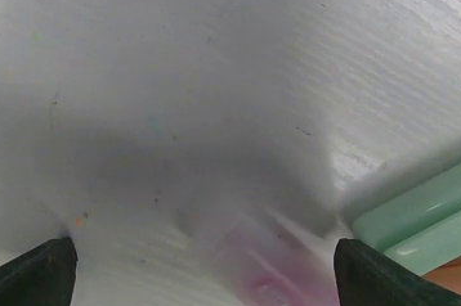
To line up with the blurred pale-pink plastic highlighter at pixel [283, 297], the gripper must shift right.
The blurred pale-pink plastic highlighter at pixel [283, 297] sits 15.9cm from the camera.
